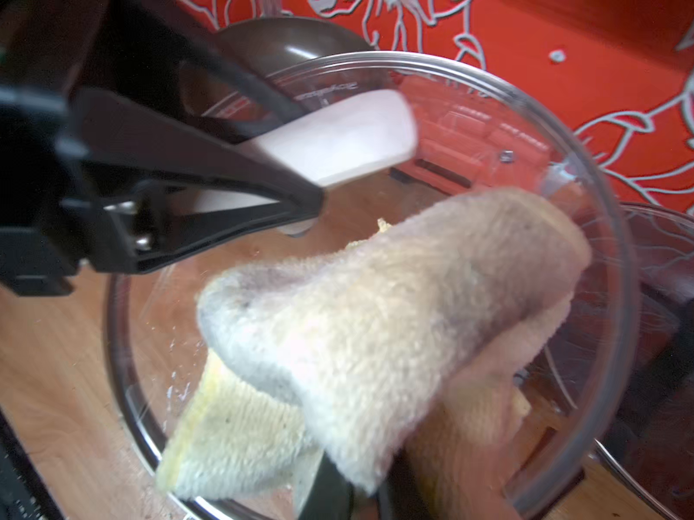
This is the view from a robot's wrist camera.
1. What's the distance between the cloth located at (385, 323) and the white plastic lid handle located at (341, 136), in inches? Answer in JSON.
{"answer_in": 3.2}
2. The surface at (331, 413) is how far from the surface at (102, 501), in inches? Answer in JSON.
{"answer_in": 13.9}
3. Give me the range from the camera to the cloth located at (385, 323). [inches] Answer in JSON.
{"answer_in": 2.8}
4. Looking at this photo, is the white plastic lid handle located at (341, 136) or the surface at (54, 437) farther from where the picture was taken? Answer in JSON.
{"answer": "surface at (54, 437)"}
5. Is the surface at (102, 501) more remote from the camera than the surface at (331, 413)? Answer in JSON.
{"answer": true}
